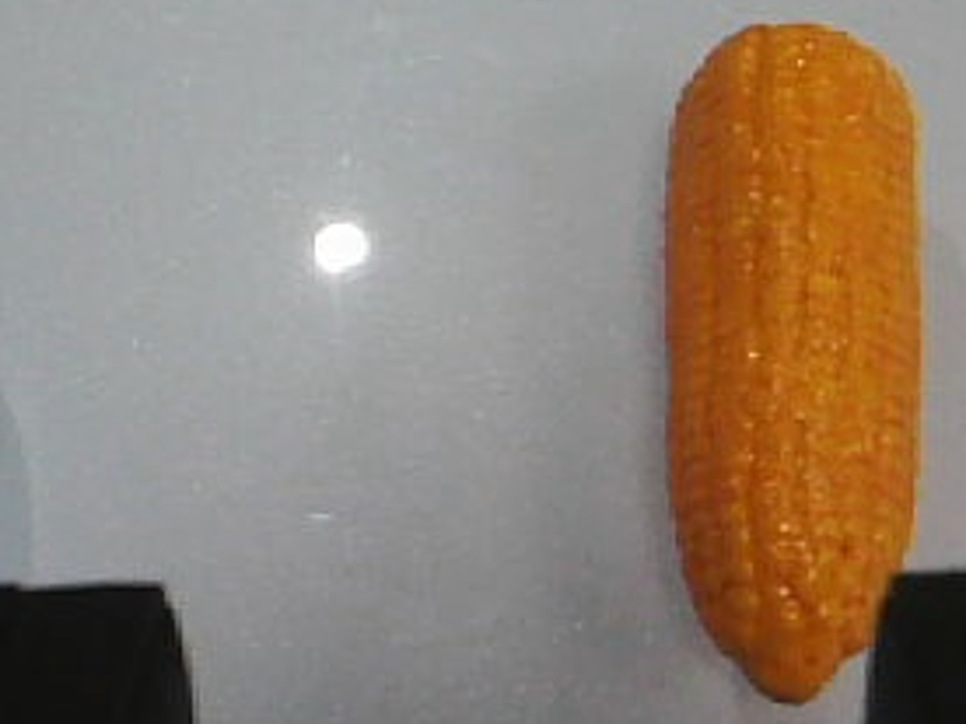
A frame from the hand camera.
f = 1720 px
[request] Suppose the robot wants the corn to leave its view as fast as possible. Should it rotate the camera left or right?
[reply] Left.
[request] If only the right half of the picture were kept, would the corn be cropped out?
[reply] No.
